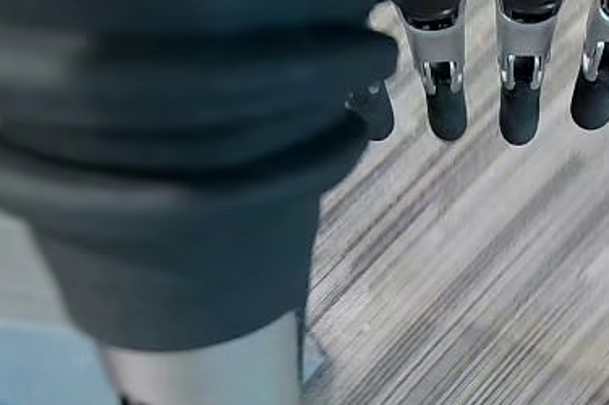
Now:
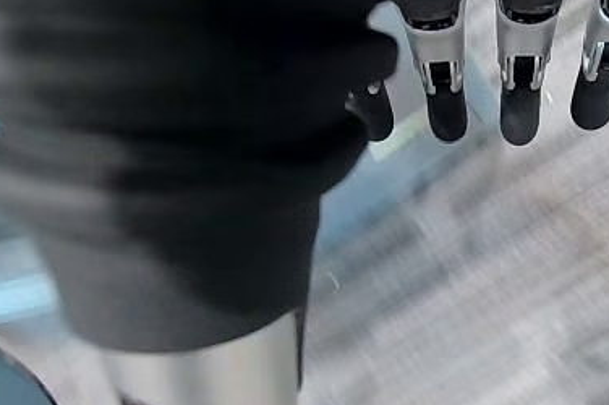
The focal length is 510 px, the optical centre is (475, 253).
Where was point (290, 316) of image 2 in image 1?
on the gripper
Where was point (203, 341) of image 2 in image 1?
on the gripper
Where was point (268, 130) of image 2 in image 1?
on the gripper
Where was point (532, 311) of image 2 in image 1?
out of view
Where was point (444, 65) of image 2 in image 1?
on the gripper
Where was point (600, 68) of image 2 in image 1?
on the gripper
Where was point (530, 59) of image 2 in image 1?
on the gripper
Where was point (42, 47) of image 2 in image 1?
on the gripper
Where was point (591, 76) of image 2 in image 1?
on the gripper
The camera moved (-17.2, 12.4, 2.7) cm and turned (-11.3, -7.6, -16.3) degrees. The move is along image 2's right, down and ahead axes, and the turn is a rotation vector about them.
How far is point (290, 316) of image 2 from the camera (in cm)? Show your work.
In image 1: it moves with the camera, so can't triangulate
Depth by eye ≈ 7.1 cm
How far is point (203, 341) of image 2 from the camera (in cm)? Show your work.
In image 1: it moves with the camera, so can't triangulate
Depth by eye ≈ 6.2 cm
